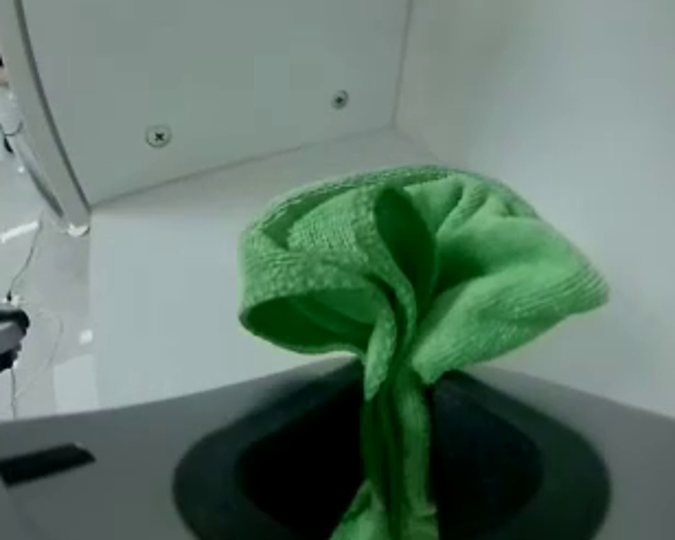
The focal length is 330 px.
The cloth at (417, 266) lies at roughly 0.100 m from the camera.
From the viewpoint of this photo, point (612, 102) is 0.112 m away.
From the camera's viewpoint, the closer of point (612, 209) and point (660, 225) is point (660, 225).
From the camera's viewpoint, the closer of point (351, 132) and the white shelf board at (187, 240) is the white shelf board at (187, 240).
The camera sees point (397, 88) at a depth of 0.240 m.
In terms of distance to the camera, between point (191, 301) and point (270, 319) the larger belongs to point (191, 301).
